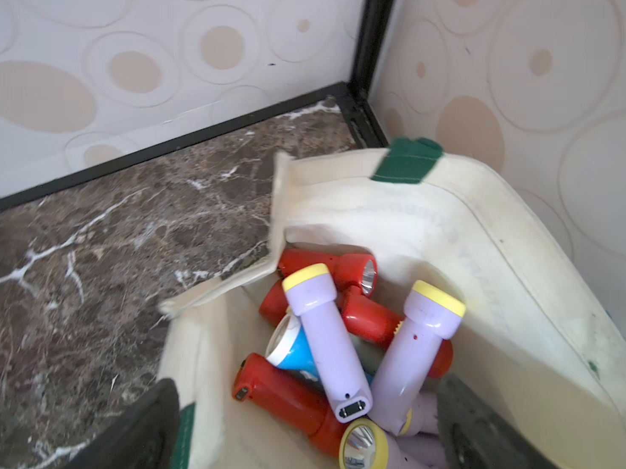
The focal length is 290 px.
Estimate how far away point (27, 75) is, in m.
0.313
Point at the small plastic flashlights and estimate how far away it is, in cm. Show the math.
Location: (325, 329)
Endpoints: (310, 350), (349, 337)
Apparent size = √((349 - 310)² + (350 - 337)²) = 41 px
Real size ≈ 3.5 cm
Distance = focal length · real size / apparent size = 290 · 3.5 / 41 = 24.8 cm
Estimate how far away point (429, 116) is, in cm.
37.9
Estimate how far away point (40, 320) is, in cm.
36.3
